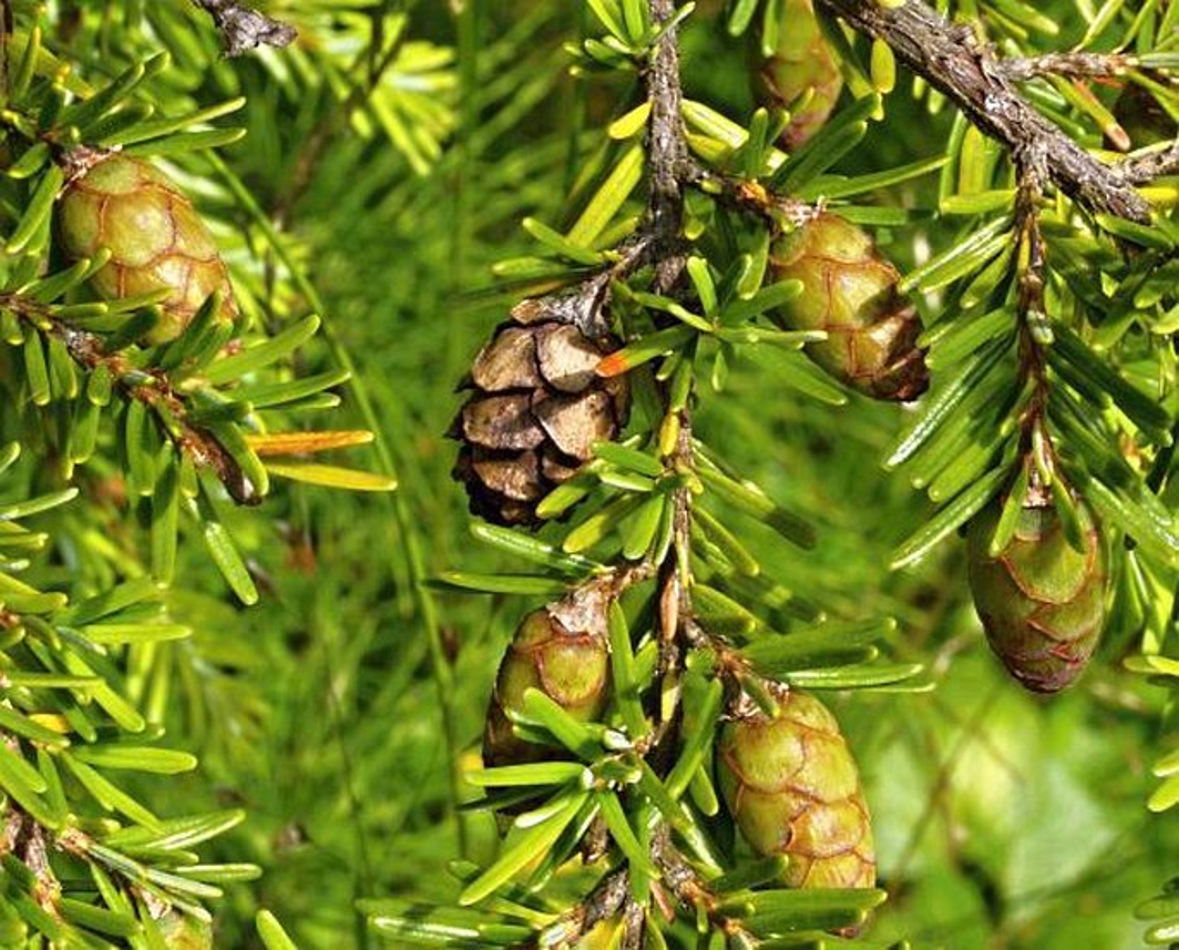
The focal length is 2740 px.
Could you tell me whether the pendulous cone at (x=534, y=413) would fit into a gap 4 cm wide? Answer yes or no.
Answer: yes
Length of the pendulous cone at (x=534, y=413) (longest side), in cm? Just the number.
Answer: 2.2
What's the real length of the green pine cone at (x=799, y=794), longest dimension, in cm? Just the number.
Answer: 2.0
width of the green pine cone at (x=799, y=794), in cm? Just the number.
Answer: 1.3
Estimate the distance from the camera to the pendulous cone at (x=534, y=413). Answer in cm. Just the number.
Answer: 28.3
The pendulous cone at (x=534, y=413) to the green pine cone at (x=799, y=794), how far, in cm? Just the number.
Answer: 4.7
